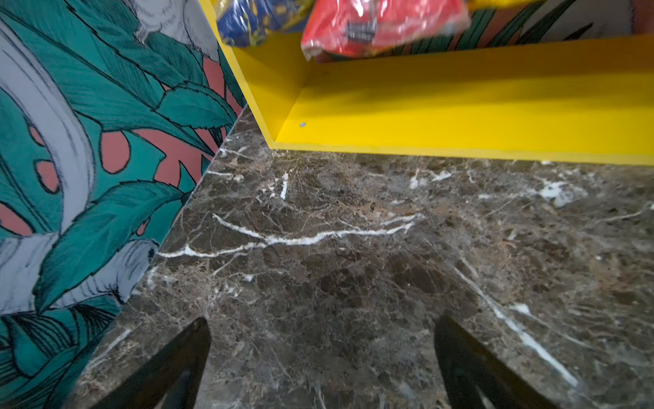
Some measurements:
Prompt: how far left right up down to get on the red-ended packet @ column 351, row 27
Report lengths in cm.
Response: Right 1.7 cm and up 11.0 cm.

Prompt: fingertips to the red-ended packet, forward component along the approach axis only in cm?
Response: 9.2 cm.

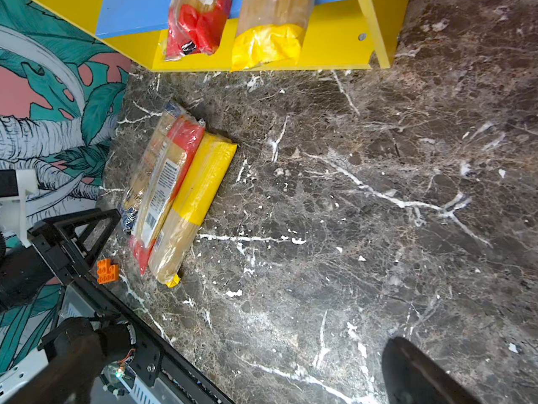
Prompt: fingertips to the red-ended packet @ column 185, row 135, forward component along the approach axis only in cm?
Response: 42.3 cm.

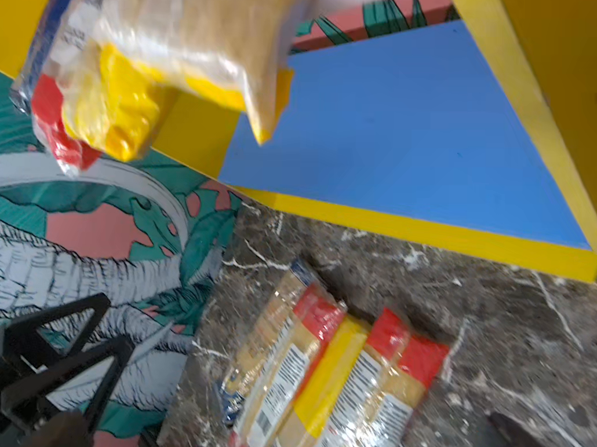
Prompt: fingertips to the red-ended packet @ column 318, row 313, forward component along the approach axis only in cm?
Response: 35.6 cm.

